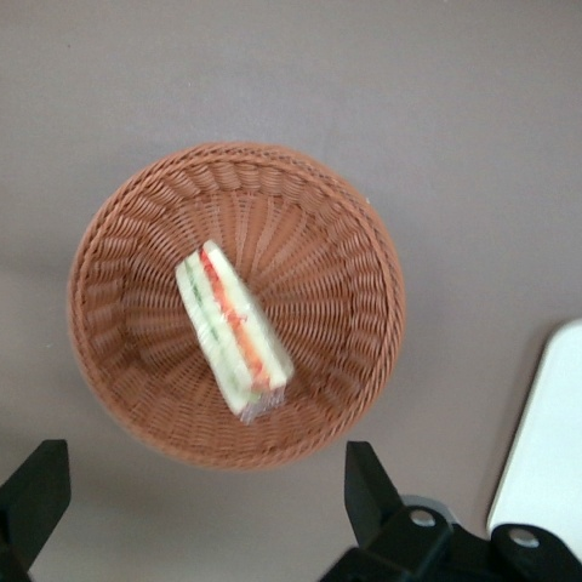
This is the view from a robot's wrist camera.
Which side, left or right, should the arm veer to deliberately nudge the basket at pixel (135, 401)?
Answer: Left.
Suppose the basket at pixel (135, 401) moved straight down the image without any sideways drift. Would it end up in the left half of the frame?
Answer: Yes.
